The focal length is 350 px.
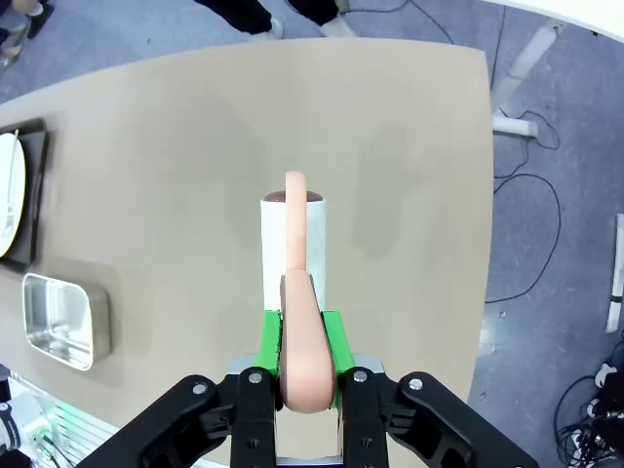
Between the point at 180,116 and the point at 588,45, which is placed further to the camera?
the point at 588,45

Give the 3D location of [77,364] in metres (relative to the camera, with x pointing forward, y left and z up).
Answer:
(0.423, 0.354, -0.185)

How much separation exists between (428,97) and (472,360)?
0.320 m

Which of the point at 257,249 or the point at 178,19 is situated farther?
the point at 178,19

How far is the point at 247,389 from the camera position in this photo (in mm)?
99

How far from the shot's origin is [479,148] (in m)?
0.378

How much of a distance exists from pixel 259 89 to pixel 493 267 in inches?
43.82

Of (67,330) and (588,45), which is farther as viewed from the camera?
(588,45)

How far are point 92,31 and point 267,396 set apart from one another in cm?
229.0

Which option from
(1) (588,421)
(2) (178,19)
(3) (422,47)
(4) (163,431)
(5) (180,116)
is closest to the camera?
(4) (163,431)

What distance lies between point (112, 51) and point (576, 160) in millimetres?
2265

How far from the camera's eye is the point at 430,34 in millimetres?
1208

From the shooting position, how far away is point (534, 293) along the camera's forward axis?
3.830 feet

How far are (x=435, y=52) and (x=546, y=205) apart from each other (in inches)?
42.43

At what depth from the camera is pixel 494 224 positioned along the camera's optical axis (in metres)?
1.198

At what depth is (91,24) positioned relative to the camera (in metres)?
1.516

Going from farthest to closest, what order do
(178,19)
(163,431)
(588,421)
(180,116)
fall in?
(178,19) → (588,421) → (180,116) → (163,431)

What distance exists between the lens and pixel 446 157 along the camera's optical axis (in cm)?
38.5

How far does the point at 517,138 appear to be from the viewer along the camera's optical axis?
1176 millimetres

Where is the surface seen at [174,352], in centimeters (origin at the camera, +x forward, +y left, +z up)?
(44.5, 19.3, -15.4)

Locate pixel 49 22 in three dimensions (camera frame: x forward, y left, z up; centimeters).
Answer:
(160.9, 185.5, 152.5)

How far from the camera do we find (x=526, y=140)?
3.835 ft

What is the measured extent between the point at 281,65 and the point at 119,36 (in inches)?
66.45
